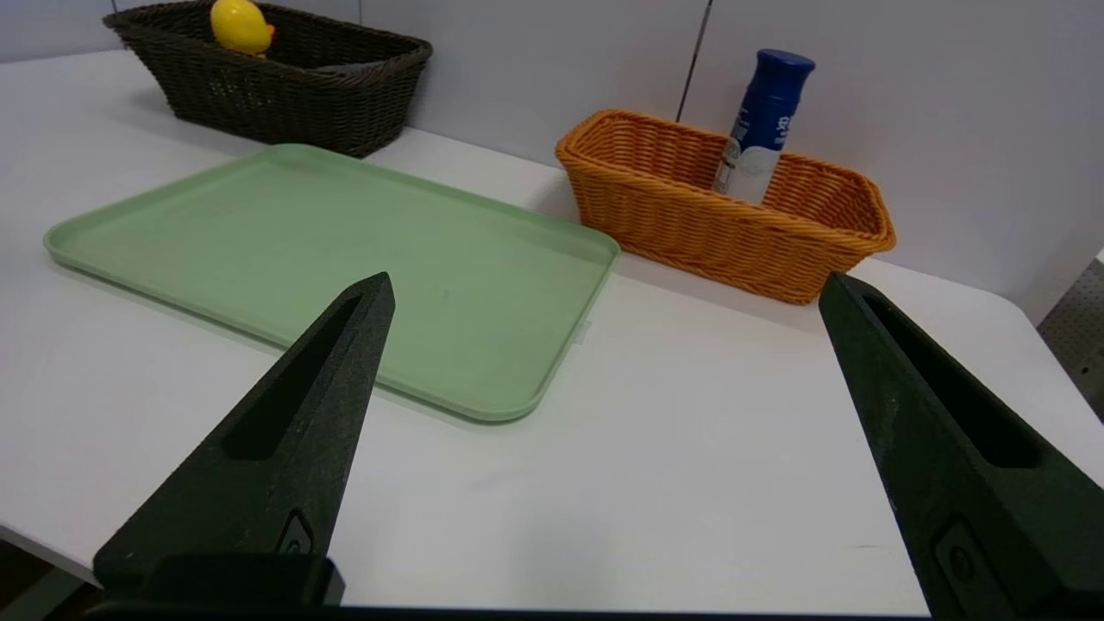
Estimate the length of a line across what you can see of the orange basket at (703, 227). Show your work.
Physical span ≈ 25.6 cm
Edge pixels: (564, 166), (877, 251)
Span in the image = sqrt((877 - 564)^2 + (251 - 166)^2) = 324 px
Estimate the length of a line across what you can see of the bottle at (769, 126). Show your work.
Physical span ≈ 4.5 cm
Edge pixels: (737, 116), (788, 133)
Span in the image = sqrt((788 - 737)^2 + (133 - 116)^2) = 54 px
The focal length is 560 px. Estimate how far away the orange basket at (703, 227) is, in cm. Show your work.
Depth = focal length * physical span / span in the image = 560 * 25.6 / 324 = 44.2 cm
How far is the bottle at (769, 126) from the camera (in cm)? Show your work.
Depth = focal length * physical span / span in the image = 560 * 4.5 / 54 = 46.7 cm
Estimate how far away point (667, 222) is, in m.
0.487
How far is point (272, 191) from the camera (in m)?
0.512
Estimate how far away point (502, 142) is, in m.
0.693
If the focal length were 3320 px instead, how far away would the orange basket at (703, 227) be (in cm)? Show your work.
Depth = focal length * physical span / span in the image = 3320 * 25.6 / 324 = 262.3 cm
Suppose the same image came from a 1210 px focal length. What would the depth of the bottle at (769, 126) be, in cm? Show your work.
Depth = focal length * physical span / span in the image = 1210 * 4.5 / 54 = 100.8 cm
